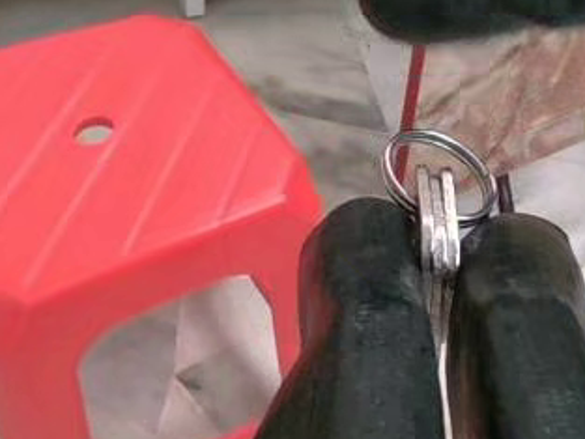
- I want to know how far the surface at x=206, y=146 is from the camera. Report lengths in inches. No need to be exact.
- 24 inches.
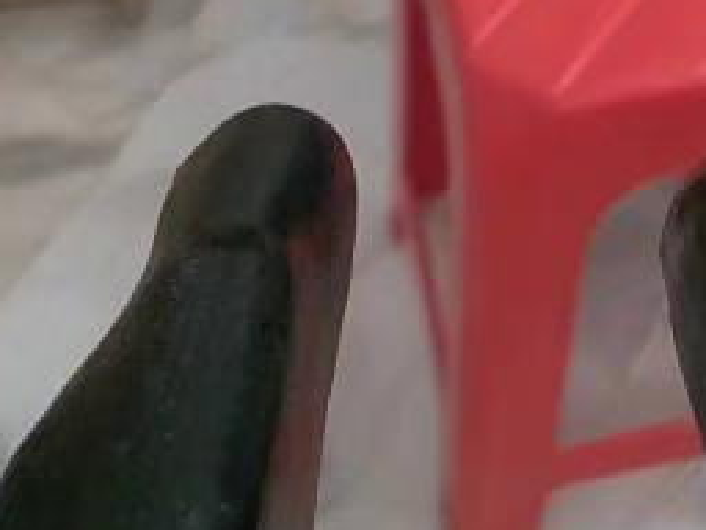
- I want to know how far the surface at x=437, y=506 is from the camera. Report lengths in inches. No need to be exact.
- 34 inches.
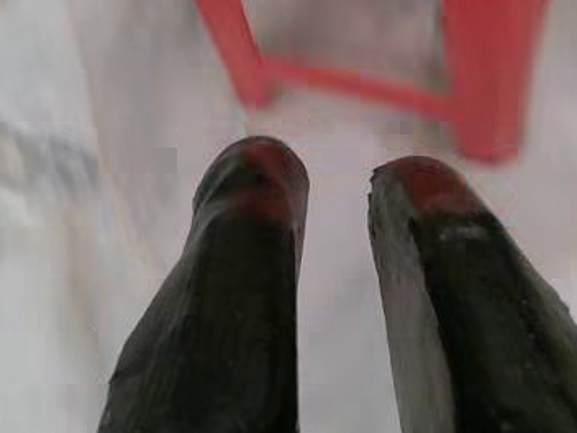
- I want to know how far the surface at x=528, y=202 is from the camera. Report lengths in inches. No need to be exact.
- 28 inches.
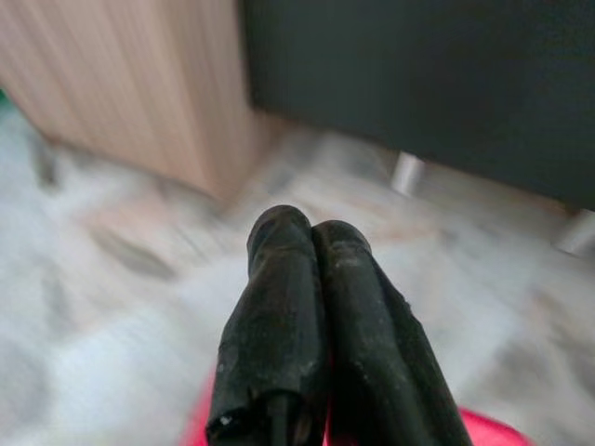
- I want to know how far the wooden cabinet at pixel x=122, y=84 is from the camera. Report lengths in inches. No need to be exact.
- 27 inches.
